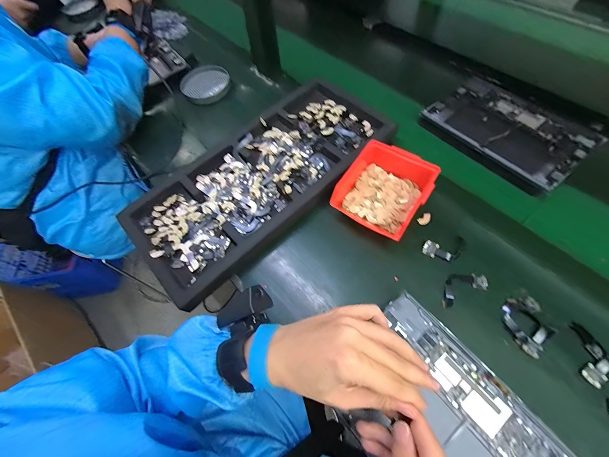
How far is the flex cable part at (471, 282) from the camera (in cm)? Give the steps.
Endpoints: (442, 303), (488, 281)
Physical span: about 7.4 cm
Span in the image = sqrt((488 - 442)^2 + (303 - 281)^2) = 51 px
Focal length: about 270 px
Distance = focal length * physical span / span in the image = 270 * 7.4 / 51 = 39.2 cm
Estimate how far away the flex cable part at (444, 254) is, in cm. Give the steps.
Endpoints: (421, 250), (465, 245)
Physical span: about 6.8 cm
Span in the image = sqrt((465 - 421)^2 + (250 - 245)^2) = 44 px
Distance = focal length * physical span / span in the image = 270 * 6.8 / 44 = 41.7 cm
